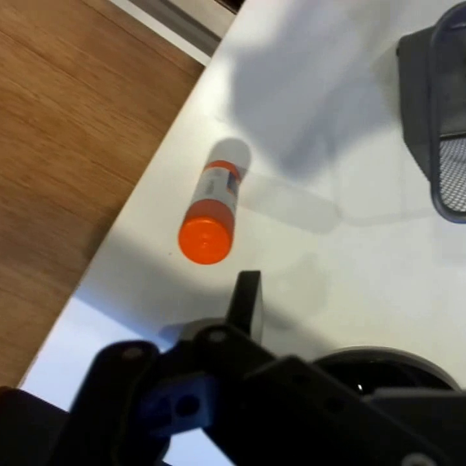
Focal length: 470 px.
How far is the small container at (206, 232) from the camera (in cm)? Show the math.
True size ≈ 2.3 cm
Edge pixels: (189, 207), (234, 216)
Size in pixels = √((234 − 189)² + (216 − 207)²) = 46 px
Depth = focal length × true size ÷ size in pixels = 470 × 2.3 ÷ 46 = 23.5 cm
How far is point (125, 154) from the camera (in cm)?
105.2
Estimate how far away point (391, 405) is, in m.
0.092
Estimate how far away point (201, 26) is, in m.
0.597
